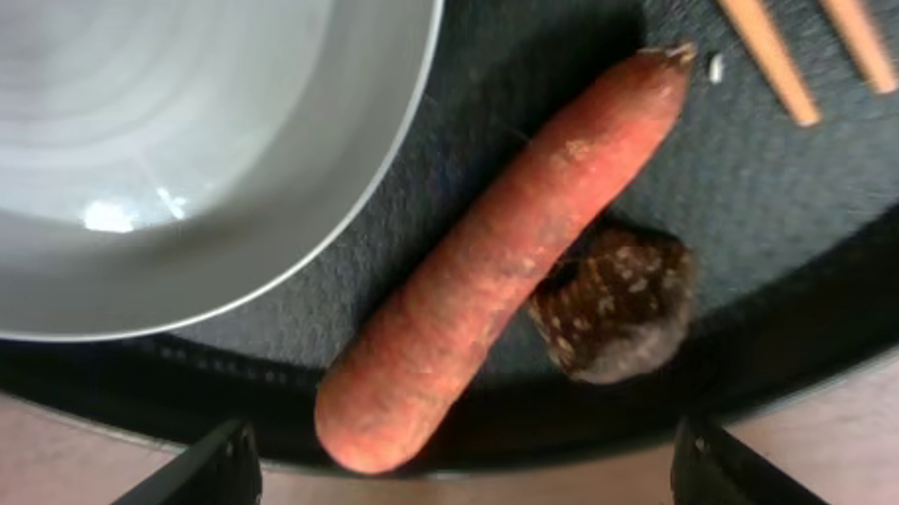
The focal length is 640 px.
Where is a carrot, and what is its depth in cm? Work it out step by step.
Location: (393, 387)
Endpoints: (335, 459), (656, 52)
Size in pixels = √((656 - 335)² + (459 - 52)²) = 518 px
Real size ≈ 11.9 cm
Depth = focal length × real size / size in pixels = 640 × 11.9 / 518 = 14.7 cm
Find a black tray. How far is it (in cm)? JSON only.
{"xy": [856, 221], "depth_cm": 15.7}
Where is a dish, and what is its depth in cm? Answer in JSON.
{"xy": [138, 36], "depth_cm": 13.3}
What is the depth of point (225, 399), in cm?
18.7
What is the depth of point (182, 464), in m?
0.076
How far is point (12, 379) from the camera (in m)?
0.170
